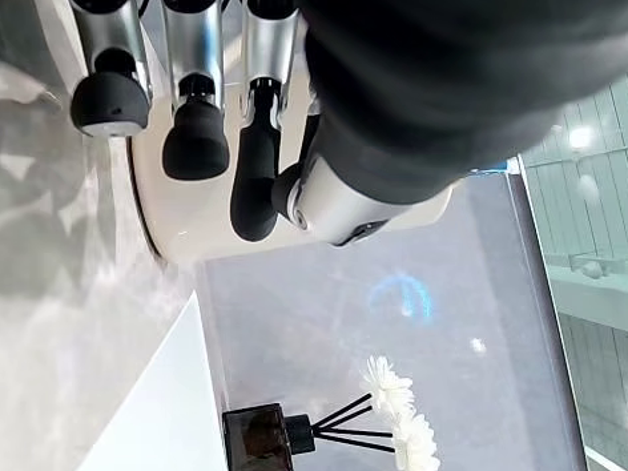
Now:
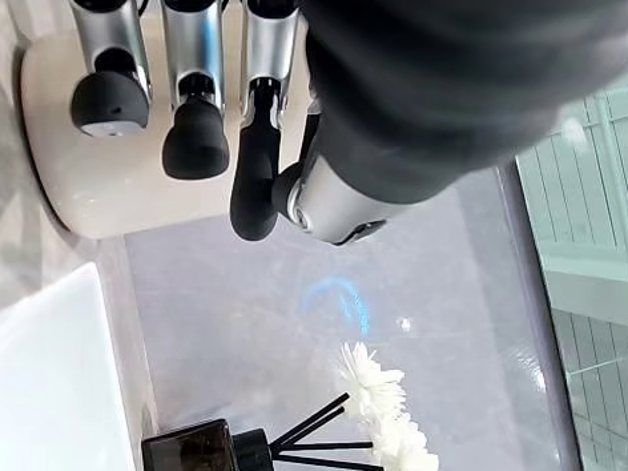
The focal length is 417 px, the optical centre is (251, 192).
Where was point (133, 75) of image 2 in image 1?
on the gripper
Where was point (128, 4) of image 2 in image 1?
on the gripper
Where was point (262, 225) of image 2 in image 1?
on the gripper
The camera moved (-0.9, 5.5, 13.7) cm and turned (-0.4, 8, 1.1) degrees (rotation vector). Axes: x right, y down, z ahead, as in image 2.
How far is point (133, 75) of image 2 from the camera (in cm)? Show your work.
Match in image 1: it moves with the camera, so can't triangulate
Depth by eye ≈ 11.6 cm
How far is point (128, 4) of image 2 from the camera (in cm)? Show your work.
Match in image 1: it moves with the camera, so can't triangulate
Depth by eye ≈ 10.5 cm
